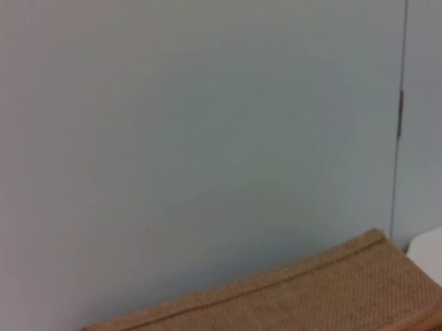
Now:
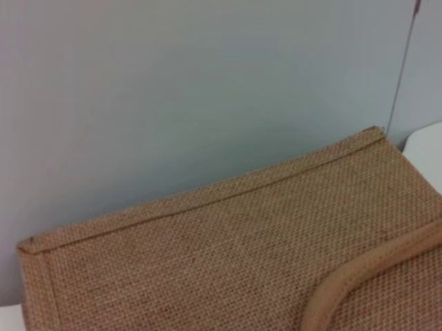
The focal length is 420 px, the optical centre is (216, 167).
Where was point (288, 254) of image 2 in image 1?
out of view
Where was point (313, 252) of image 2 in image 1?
out of view
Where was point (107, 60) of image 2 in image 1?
[153, 179]
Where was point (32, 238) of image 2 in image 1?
[84, 328]
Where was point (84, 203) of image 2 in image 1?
[127, 300]
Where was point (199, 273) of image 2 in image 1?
out of view
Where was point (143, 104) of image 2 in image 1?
[179, 212]
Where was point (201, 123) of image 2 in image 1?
[225, 228]
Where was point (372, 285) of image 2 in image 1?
out of view
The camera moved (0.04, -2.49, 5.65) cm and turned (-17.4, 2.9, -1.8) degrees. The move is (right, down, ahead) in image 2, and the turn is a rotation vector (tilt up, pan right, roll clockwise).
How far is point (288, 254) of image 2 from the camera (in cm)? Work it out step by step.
Same point in image 1: out of view, so can't triangulate
Depth by eye ≈ 24.1 cm
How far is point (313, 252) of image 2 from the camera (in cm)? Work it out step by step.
Same point in image 1: out of view, so can't triangulate
Depth by eye ≈ 24.2 cm
